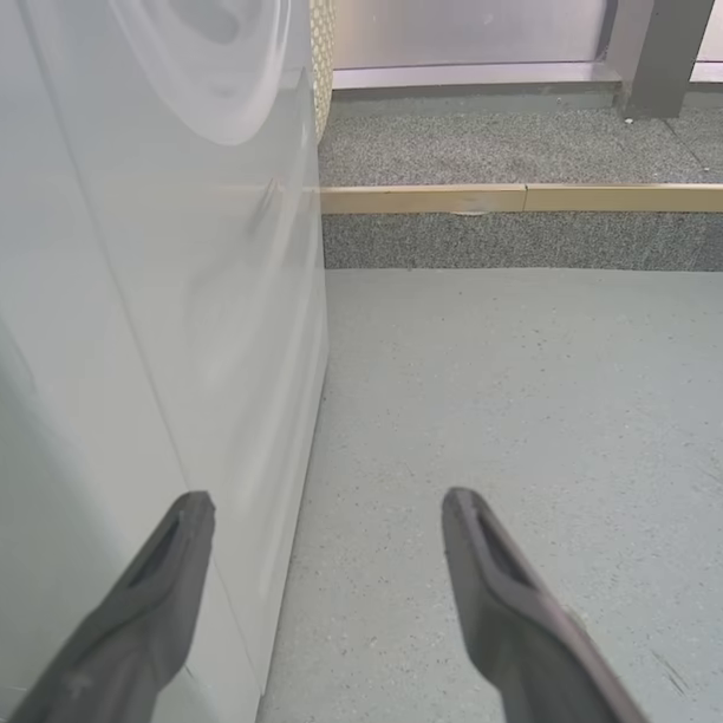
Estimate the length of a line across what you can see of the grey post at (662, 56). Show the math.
Real span: about 13.0 cm
Endpoints: (608, 46), (694, 63)
Apparent span = sqrt((694 - 608)^2 + (63 - 46)^2) = 88 px
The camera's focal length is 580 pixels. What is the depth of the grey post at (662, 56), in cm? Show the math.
Depth = focal length * real span / apparent span = 580 * 13.0 / 88 = 85.7 cm
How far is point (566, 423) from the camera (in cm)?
62.4
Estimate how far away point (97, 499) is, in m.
0.172
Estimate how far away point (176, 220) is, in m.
0.218
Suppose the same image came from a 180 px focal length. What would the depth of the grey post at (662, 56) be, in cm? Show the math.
Depth = focal length * real span / apparent span = 180 * 13.0 / 88 = 26.6 cm
